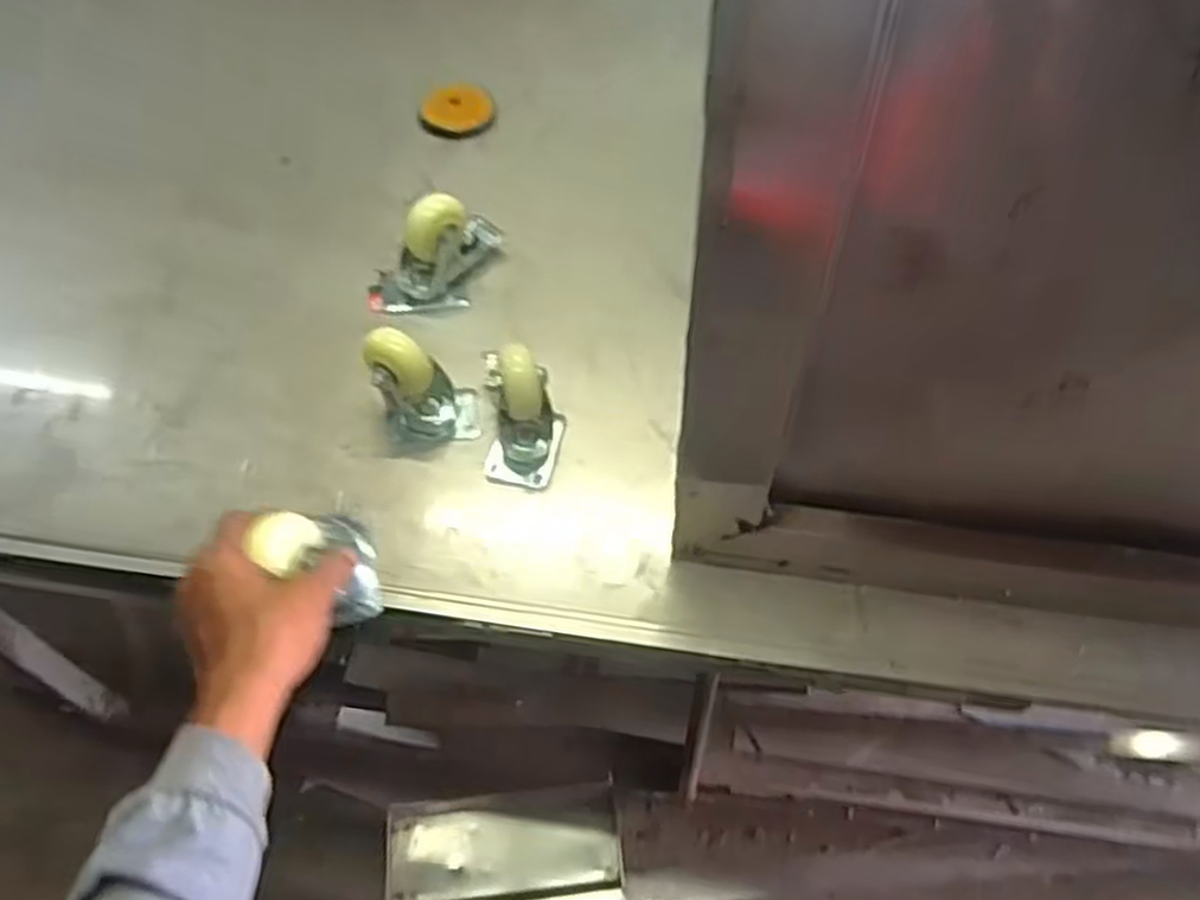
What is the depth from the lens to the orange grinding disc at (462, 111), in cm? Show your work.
Edge pixels: (418, 111), (497, 111)
True span parallel to the image plane ≈ 9.7 cm
Span in the image = 497 − 418 = 79 px
Focal length ≈ 920 px
Depth = focal length × true span / span in the image = 920 × 9.7 / 79 = 113.0 cm
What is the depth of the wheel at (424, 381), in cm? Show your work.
Edge pixels: (392, 326), (440, 445)
True span parallel to the image plane ≈ 12.5 cm
Span in the image = √((440 − 392)² + (445 − 326)²) = 128 px
Depth = focal length × true span / span in the image = 920 × 12.5 / 128 = 89.8 cm
